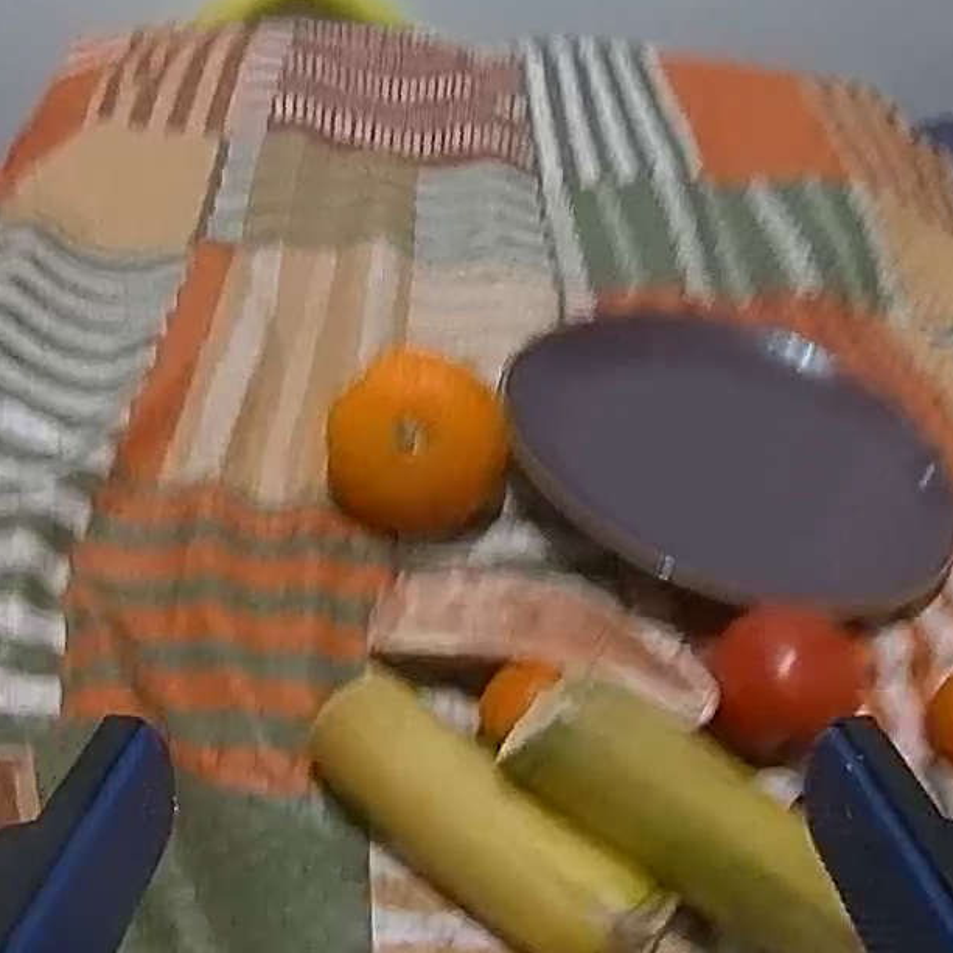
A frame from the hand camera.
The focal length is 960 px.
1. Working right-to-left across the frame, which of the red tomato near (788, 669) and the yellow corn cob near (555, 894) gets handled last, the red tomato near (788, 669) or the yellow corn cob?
the yellow corn cob
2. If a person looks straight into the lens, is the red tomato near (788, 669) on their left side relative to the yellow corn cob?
yes
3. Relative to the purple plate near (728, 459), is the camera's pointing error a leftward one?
yes
